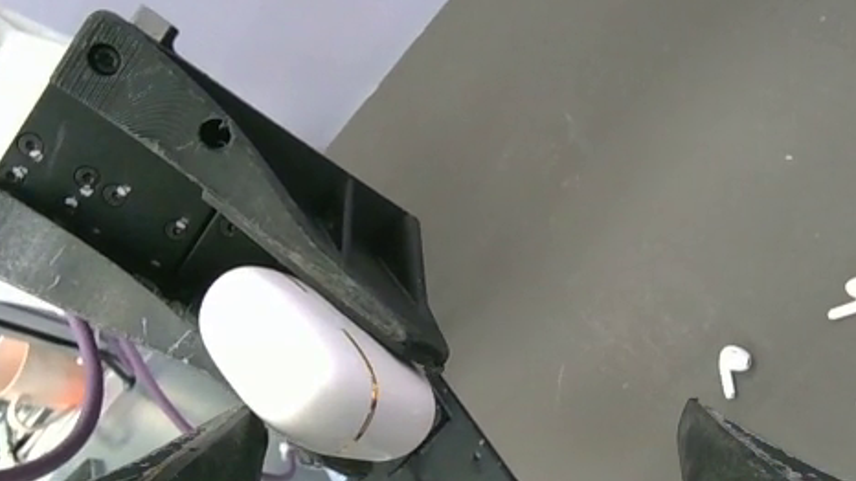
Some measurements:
> right shift needed to reach the white earbud at pixel x=733, y=357? Write 1 for yes and 0 for no.
1
> What is the projected distance from the fingertips to the white earbud at pixel x=733, y=357 along the approach direction? Use a full sentence.
To be level with the white earbud at pixel x=733, y=357, the gripper must still advance 18.9 centimeters.
